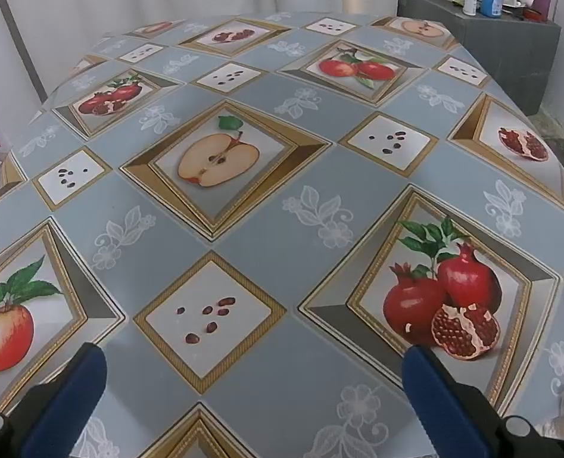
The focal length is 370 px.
How far back from the lens is the point at 134,55 (centimetres)? Reply in plain English. The distance between the lens and the point at 134,55 is 49.2 cm.
What is the true 3D distance from the point at 209,143 to the point at 365,379 (centimetres)? Reply in plain English. The distance of the point at 209,143 from the point at 365,379 is about 23.1 cm.
Depth to the point at 294,389, please. Measure in centimetres. Reply in plain English. From the lens, the point at 294,389 is about 17.2 cm away.
Which one is more distant from the lens: the point at 167,175 or the point at 365,379? Reply in plain English. Between the point at 167,175 and the point at 365,379, the more distant from the lens is the point at 167,175.
